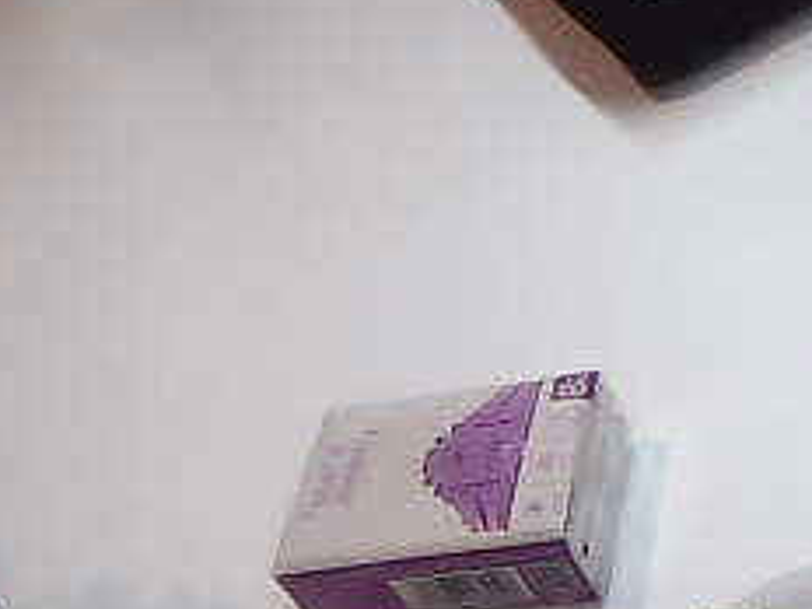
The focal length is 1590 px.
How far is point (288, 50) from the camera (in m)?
0.607
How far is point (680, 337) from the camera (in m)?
0.412
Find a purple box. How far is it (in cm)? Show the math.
Pixel: (470, 498)
Edge pixels: (293, 515), (624, 482)
Size in pixels = sqrt((624 - 293)**2 + (515 - 482)**2) = 333 px
Actual size ~ 7.7 cm
Depth = focal length * actual size / size in pixels = 1590 * 7.7 / 333 = 36.8 cm
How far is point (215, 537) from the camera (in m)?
0.422
